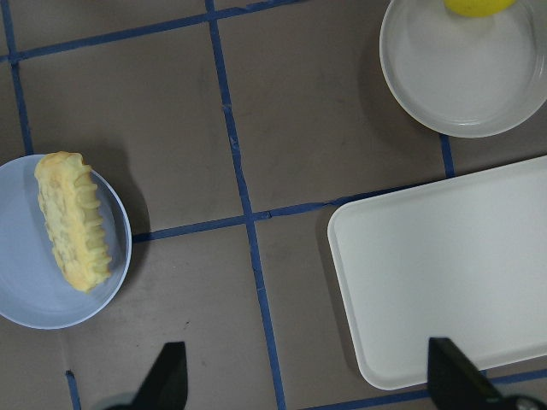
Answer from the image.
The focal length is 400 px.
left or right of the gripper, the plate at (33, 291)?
left

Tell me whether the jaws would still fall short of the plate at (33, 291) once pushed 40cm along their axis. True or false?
false

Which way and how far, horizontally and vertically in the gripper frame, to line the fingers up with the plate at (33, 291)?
left: 0.303m, down: 0.081m

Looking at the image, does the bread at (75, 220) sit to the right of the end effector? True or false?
false

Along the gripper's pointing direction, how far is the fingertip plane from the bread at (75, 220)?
0.254m

